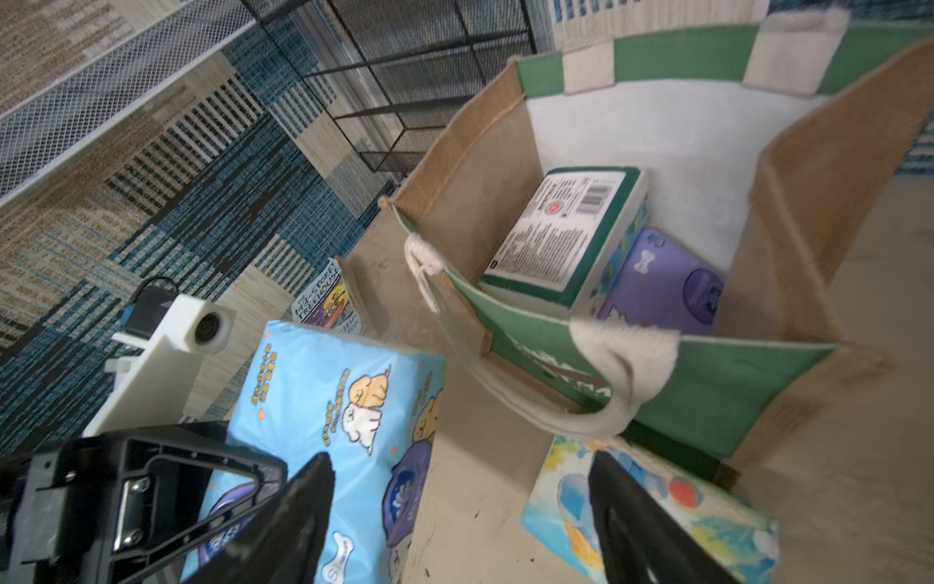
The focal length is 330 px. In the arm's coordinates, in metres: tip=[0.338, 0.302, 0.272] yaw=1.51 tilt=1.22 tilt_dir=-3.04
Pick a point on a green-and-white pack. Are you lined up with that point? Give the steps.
Green-and-white pack: pixel (565, 237)
Going straight down, the gripper lands at: (574, 549)
Offset right in the picture ≈ 0.049 m (measured in the arm's xy plane; from this camera angle, the point appears left of the landing spot)
Offset up in the picture ≈ 0.180 m
Picture right, in the arm's axes = (cos(yaw), sin(yaw)) = (cos(1.51), sin(1.51)) = (0.061, 0.998)
Picture up, in the arm's axes = (-sin(yaw), cos(yaw)) = (-0.998, 0.061)
Move = offset right · picture right + offset up · picture up = 0.049 · (0.061, 0.998) + 0.180 · (-0.998, 0.061) = (-0.177, 0.060) m
Goal = tip + move = (0.338, 0.302) + (-0.177, 0.060) = (0.161, 0.362) m
Length of the move = √((-0.177)² + 0.060²) = 0.187 m
Lined up (within 0.02 m)? 0.187 ≥ 0.02, so no
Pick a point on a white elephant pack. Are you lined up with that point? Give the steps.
White elephant pack: pixel (708, 510)
Going straight down, the gripper lands at: (574, 549)
Offset right in the picture ≈ 0.090 m
Offset up in the picture ≈ 0.017 m
Picture right, in the arm's axes = (cos(yaw), sin(yaw)) = (cos(1.51), sin(1.51)) = (0.061, 0.998)
Picture up, in the arm's axes = (-sin(yaw), cos(yaw)) = (-0.998, 0.061)
Move = offset right · picture right + offset up · picture up = 0.090 · (0.061, 0.998) + 0.017 · (-0.998, 0.061) = (-0.011, 0.091) m
Goal = tip + move = (0.338, 0.302) + (-0.011, 0.091) = (0.327, 0.393) m
Length of the move = √((-0.011)² + 0.091²) = 0.092 m
Lined up (within 0.02 m)? 0.092 ≥ 0.02, so no
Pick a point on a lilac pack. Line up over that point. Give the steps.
Lilac pack: pixel (666, 283)
Going straight down, the gripper lands at: (574, 549)
Offset right in the picture ≈ 0.119 m
Offset up in the picture ≈ 0.167 m
Picture right, in the arm's axes = (cos(yaw), sin(yaw)) = (cos(1.51), sin(1.51)) = (0.061, 0.998)
Picture up, in the arm's axes = (-sin(yaw), cos(yaw)) = (-0.998, 0.061)
Move = offset right · picture right + offset up · picture up = 0.119 · (0.061, 0.998) + 0.167 · (-0.998, 0.061) = (-0.159, 0.129) m
Goal = tip + move = (0.338, 0.302) + (-0.159, 0.129) = (0.179, 0.431) m
Length of the move = √((-0.159)² + 0.129²) = 0.205 m
Lined up already (within 0.02 m)? 0.205 ≥ 0.02, so no
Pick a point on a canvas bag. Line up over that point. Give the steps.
Canvas bag: pixel (758, 384)
Going straight down, the gripper lands at: (574, 549)
Offset right in the picture ≈ 0.098 m
Offset up in the picture ≈ 0.032 m
Picture right, in the arm's axes = (cos(yaw), sin(yaw)) = (cos(1.51), sin(1.51)) = (0.061, 0.998)
Picture up, in the arm's axes = (-sin(yaw), cos(yaw)) = (-0.998, 0.061)
Move = offset right · picture right + offset up · picture up = 0.098 · (0.061, 0.998) + 0.032 · (-0.998, 0.061) = (-0.026, 0.100) m
Goal = tip + move = (0.338, 0.302) + (-0.026, 0.100) = (0.312, 0.402) m
Length of the move = √((-0.026)² + 0.100²) = 0.103 m
Lined up already (within 0.02 m)? 0.103 ≥ 0.02, so no
